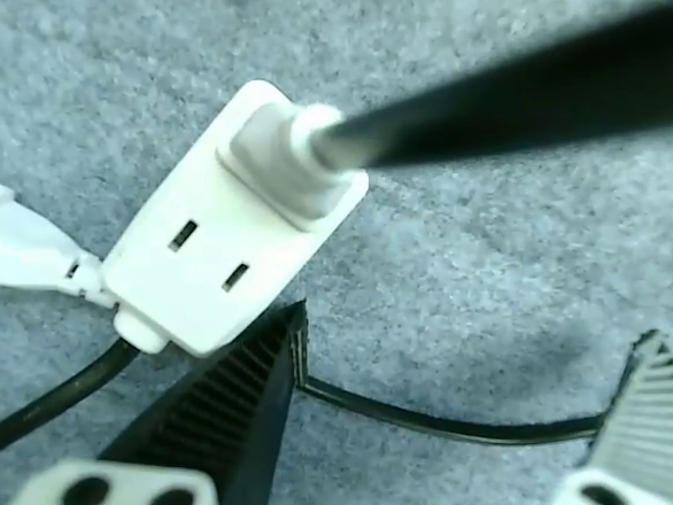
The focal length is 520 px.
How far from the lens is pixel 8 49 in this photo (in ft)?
0.335

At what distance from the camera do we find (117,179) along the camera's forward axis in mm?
111

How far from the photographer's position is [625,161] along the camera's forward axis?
0.107m

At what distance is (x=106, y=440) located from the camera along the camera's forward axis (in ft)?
0.448

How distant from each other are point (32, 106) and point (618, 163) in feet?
0.396

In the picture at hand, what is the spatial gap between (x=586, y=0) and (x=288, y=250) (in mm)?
72

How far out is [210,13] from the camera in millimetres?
99

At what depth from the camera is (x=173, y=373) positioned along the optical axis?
129mm

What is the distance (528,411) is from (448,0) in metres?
0.096

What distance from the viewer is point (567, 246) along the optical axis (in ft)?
0.374

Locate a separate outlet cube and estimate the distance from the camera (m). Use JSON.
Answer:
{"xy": [213, 258], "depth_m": 0.092}

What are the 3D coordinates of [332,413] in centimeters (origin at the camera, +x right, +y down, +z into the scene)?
(-0.1, 4.1, 13.2)

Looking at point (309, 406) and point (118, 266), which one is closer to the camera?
point (118, 266)

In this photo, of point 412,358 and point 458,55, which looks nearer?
point 458,55

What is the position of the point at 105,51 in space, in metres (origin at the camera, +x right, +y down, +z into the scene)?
(-0.046, -0.040, 0.102)

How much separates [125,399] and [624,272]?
0.402 feet

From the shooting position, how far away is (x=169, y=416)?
89 millimetres
